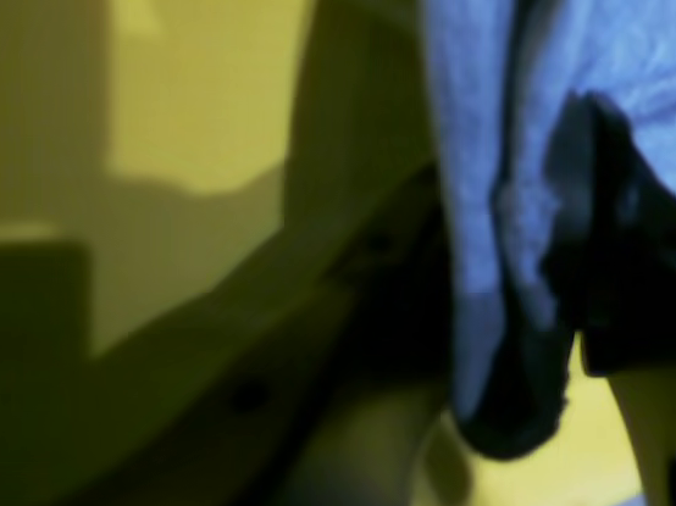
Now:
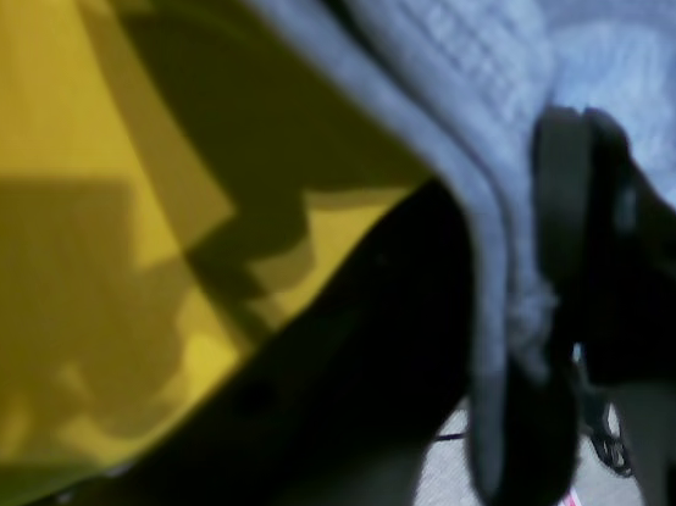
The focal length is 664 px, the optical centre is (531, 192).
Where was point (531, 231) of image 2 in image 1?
moved
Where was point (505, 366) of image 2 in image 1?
moved
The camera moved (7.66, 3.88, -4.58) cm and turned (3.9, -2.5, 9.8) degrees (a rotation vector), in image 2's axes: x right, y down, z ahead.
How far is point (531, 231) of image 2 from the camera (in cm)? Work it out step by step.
Match in image 1: it moved, so can't triangulate
Depth ≈ 9.8 cm
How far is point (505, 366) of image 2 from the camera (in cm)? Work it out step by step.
Match in image 1: it moved, so can't triangulate
Depth ≈ 9.8 cm
